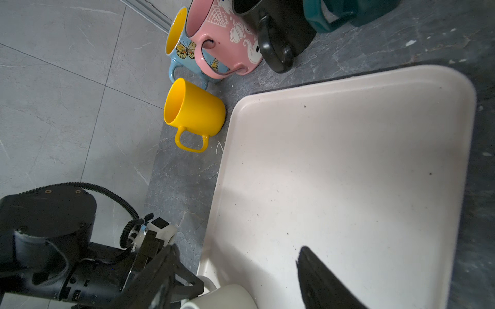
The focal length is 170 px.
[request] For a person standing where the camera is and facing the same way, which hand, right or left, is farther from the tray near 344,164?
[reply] left
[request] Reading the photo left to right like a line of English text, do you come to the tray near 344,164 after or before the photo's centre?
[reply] after
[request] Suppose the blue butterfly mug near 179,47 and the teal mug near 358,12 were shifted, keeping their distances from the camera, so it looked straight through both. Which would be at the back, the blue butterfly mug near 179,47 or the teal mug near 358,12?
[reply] the blue butterfly mug
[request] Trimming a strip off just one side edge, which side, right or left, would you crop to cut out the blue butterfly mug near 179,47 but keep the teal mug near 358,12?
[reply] left
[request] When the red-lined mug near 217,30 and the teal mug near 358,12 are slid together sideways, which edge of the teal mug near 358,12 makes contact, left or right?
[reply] left
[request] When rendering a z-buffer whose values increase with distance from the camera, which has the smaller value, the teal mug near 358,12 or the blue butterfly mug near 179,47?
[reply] the teal mug
